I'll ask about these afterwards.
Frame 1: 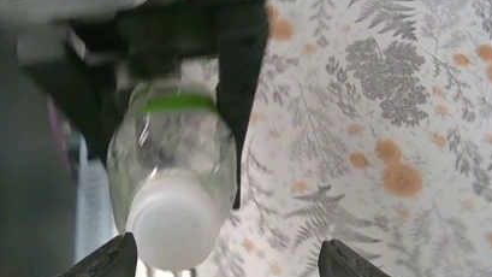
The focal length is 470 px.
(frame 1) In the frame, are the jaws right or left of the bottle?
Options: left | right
right

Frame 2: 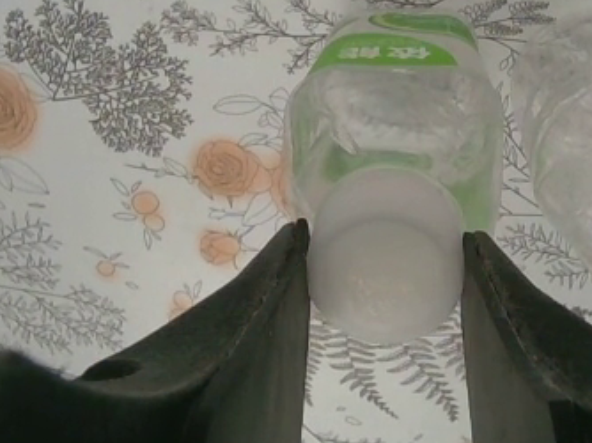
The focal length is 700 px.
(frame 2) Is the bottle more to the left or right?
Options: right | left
right

